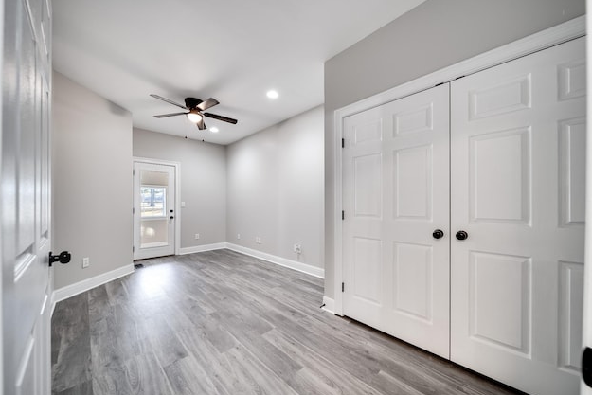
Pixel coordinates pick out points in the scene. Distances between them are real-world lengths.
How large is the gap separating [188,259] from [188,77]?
3422 mm

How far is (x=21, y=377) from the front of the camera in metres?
0.54

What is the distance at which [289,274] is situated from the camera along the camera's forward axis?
3.73 metres

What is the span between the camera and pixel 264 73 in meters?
2.73

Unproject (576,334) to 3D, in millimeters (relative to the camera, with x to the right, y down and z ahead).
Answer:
(1524, 747, 1218)

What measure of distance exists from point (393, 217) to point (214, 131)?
4065 mm

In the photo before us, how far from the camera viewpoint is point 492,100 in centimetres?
148

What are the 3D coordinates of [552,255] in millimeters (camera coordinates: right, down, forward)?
(1466, 331, 1285)

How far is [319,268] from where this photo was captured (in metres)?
3.62

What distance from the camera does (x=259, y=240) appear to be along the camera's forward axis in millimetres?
4806

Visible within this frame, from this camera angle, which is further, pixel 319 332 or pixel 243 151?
pixel 243 151

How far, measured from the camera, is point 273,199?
4.52m

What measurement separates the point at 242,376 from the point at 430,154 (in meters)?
2.10

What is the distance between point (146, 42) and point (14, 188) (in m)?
2.39

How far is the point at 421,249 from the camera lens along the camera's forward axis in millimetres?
1778

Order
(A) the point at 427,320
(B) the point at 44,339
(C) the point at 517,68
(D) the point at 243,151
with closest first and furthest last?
(B) the point at 44,339 < (C) the point at 517,68 < (A) the point at 427,320 < (D) the point at 243,151

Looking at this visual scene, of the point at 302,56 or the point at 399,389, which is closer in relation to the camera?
the point at 399,389

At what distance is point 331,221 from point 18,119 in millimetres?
2206

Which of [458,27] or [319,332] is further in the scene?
[319,332]

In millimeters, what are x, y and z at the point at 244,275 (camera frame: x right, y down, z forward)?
(-828, 1262, 3655)

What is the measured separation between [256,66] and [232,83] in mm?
513

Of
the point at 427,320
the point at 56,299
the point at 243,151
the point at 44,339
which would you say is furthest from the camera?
the point at 243,151

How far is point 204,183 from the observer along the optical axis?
216 inches
